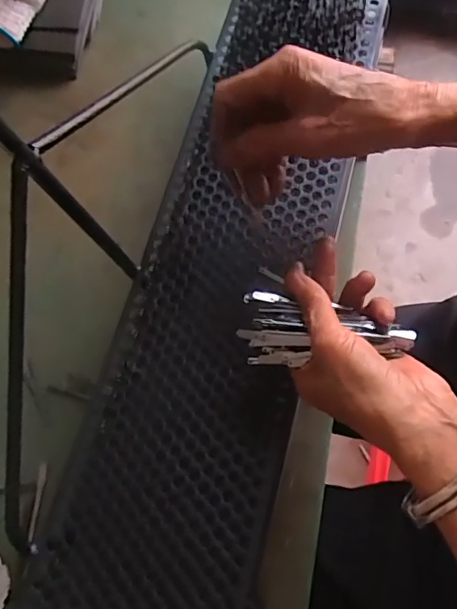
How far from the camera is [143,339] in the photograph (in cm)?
48.2

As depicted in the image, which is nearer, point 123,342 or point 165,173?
point 123,342

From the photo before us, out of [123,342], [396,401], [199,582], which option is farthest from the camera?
[123,342]

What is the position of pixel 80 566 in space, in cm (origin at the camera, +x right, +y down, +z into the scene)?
(-12.1, 21.7, 45.5)

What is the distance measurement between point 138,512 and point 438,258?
2.839 feet

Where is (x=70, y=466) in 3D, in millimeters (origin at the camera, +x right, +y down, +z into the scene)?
(-134, 139, 467)

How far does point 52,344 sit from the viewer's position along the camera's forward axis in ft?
1.624

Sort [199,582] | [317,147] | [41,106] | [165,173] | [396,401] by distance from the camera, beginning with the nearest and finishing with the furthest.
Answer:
1. [396,401]
2. [317,147]
3. [199,582]
4. [165,173]
5. [41,106]

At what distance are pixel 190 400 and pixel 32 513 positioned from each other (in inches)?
6.02

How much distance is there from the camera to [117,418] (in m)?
0.474

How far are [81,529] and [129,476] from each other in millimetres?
57

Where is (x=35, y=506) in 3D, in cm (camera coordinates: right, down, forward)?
(-15.6, 16.4, 44.7)

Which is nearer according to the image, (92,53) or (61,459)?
(61,459)

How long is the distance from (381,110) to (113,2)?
45.3 centimetres

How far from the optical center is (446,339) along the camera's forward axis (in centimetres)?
43.5

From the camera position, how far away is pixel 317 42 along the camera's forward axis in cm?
44.2

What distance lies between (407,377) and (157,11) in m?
0.528

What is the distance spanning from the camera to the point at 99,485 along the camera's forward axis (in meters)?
0.466

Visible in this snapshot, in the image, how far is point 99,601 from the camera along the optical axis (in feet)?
1.477

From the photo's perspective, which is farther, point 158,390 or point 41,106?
point 41,106

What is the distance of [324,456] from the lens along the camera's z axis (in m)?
0.417

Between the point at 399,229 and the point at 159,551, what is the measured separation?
84.2 cm

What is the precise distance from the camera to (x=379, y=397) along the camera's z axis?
0.276 metres
